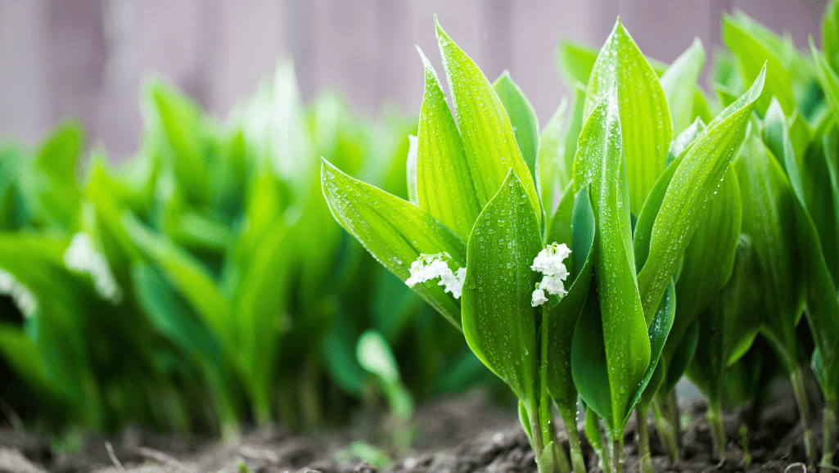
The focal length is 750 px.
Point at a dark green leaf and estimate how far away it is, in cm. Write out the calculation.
Pixel: (504, 289)
Edge pixels: (509, 173), (521, 399)
Size in pixels = sqrt((521 - 509)^2 + (399 - 173)^2) = 226 px
True size: about 10.4 cm
Distance from the camera = focal length * true size / size in pixels = 750 * 10.4 / 226 = 34.5 cm
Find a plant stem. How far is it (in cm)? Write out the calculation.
Pixel: (803, 411)
Edge pixels: (796, 367), (811, 467)
Size in pixels = sqrt((811 - 796)^2 + (467 - 367)^2) = 101 px
True size: about 5.8 cm
Distance from the camera = focal length * true size / size in pixels = 750 * 5.8 / 101 = 43.1 cm
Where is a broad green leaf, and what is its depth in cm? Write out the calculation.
Pixel: (614, 254)
Edge pixels: (599, 102), (622, 425)
Size in pixels = sqrt((622 - 599)^2 + (425 - 102)^2) = 324 px
True size: about 14.6 cm
Distance from the camera = focal length * true size / size in pixels = 750 * 14.6 / 324 = 33.8 cm
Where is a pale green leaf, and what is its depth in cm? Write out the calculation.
Pixel: (692, 195)
Edge pixels: (644, 313), (762, 74)
Size in pixels = sqrt((762 - 644)^2 + (313 - 74)^2) = 267 px
True size: about 12.0 cm
Distance from the camera = focal length * true size / size in pixels = 750 * 12.0 / 267 = 33.7 cm
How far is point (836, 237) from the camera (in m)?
0.426
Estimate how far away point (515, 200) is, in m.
0.328
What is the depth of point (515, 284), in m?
0.342
